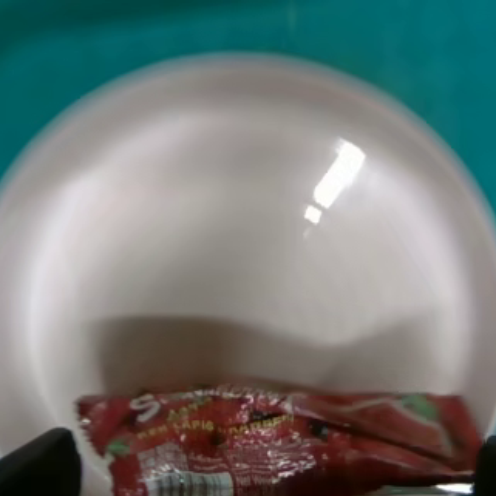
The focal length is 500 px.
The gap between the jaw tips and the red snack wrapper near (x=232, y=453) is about 8.4 cm.
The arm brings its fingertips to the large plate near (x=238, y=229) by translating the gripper 1.4 cm to the left, 0.9 cm up and 10.0 cm forward.
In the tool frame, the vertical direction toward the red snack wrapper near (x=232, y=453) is down.
